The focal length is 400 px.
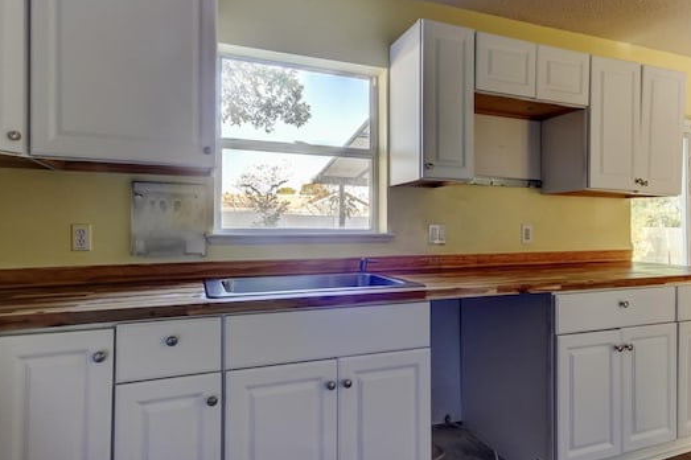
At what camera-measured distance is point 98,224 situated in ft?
5.35

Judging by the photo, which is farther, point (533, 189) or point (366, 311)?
point (533, 189)

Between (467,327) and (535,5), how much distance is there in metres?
1.83

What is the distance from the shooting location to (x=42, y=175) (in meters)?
1.54

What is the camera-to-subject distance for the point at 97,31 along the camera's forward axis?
1321 mm

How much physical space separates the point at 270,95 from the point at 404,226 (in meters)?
0.97

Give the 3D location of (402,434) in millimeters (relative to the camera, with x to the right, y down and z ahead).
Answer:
(202, 735, 1480)

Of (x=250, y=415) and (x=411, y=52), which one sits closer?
(x=250, y=415)

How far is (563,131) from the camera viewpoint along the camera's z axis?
2.31 m

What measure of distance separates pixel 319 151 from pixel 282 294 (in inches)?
37.1

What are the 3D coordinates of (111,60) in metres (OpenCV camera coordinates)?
(-0.82, -0.60, 1.34)

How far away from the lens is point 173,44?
1.42m

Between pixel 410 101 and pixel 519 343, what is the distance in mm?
1246

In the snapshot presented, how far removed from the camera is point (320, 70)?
2.07 meters

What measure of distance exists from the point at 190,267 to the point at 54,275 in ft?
1.69

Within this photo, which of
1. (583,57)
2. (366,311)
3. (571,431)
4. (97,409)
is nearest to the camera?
(97,409)

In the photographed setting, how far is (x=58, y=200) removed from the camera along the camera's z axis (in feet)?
5.17

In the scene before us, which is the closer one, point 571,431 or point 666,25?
point 571,431

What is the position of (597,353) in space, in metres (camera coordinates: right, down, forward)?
(1.09, 0.53, 1.80)

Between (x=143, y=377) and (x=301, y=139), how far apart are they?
130 cm

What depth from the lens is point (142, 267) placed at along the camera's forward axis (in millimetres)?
1676

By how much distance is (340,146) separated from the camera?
2.10m

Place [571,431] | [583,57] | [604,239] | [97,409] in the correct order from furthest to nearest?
[604,239] > [583,57] > [571,431] > [97,409]
